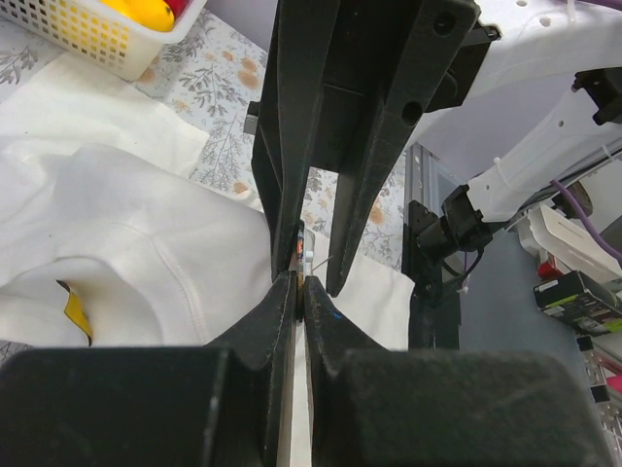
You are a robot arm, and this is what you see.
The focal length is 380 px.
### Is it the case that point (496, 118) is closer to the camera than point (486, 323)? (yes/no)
No

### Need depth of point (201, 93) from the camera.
About 551 mm

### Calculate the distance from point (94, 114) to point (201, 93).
About 163 mm

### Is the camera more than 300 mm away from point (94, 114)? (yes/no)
Yes

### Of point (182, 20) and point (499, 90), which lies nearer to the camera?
Point (182, 20)

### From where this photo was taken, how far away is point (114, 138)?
About 432 mm

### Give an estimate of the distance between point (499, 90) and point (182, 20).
About 597 mm

